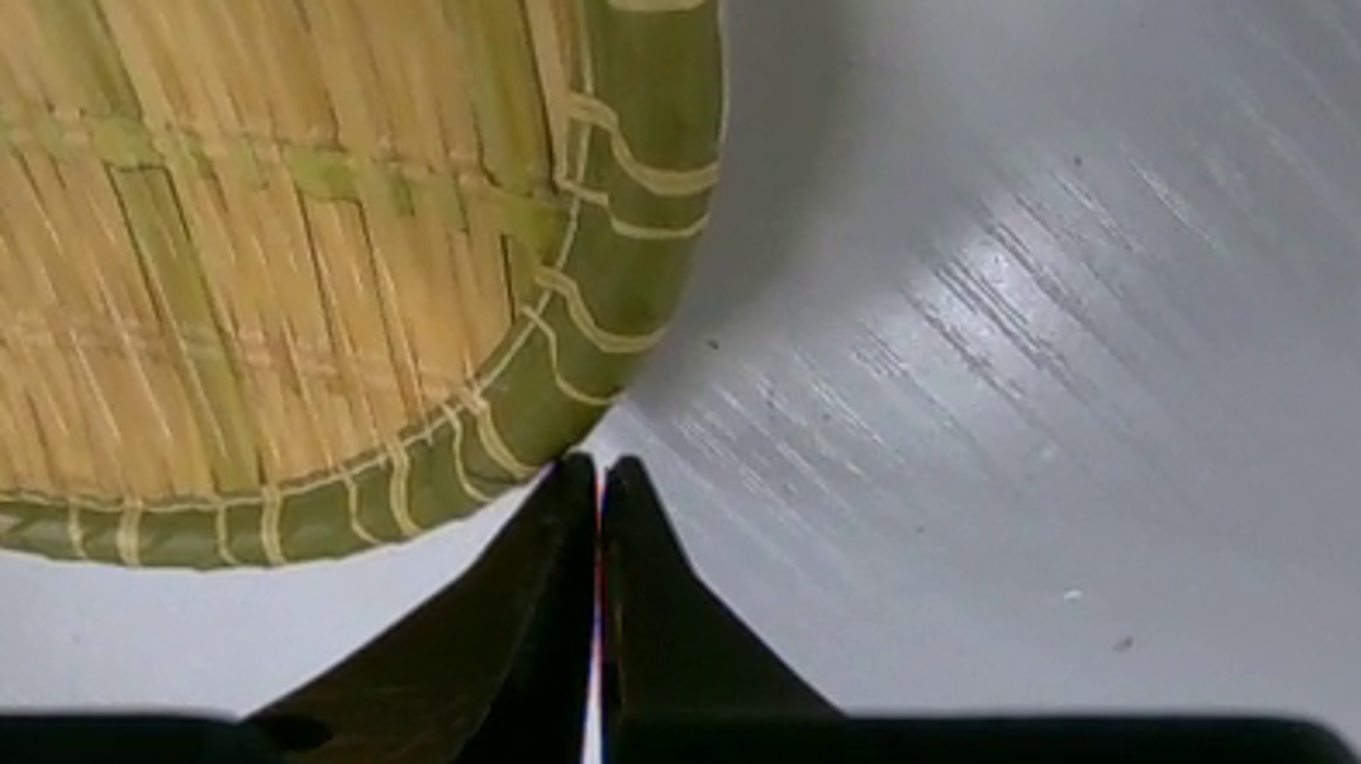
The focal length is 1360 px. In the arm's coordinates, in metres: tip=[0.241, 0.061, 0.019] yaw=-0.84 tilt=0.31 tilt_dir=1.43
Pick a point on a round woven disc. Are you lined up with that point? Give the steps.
Round woven disc: at (119, 60)
Going straight down, the gripper lands at: (620, 424)
Gap right in the image ≈ -0.047 m
Gap up in the image ≈ 0.045 m
Image right, in the arm's axes = (cos(yaw), sin(yaw)) = (cos(-0.84), sin(-0.84)) = (0.667, -0.745)
Image up, in the arm's axes = (-sin(yaw), cos(yaw)) = (0.745, 0.667)
Move = gap right * image right + gap up * image up = -0.047 * (0.667, -0.745) + 0.045 * (0.745, 0.667) = (0.002, 0.065) m
Goal = tip + move = (0.241, 0.061) + (0.002, 0.065) = (0.243, 0.126) m
Distance to move = sqrt(0.002^2 + 0.065^2) = 0.065 m
Lined up (within 0.02 m)? 0.065 >= 0.02, so no
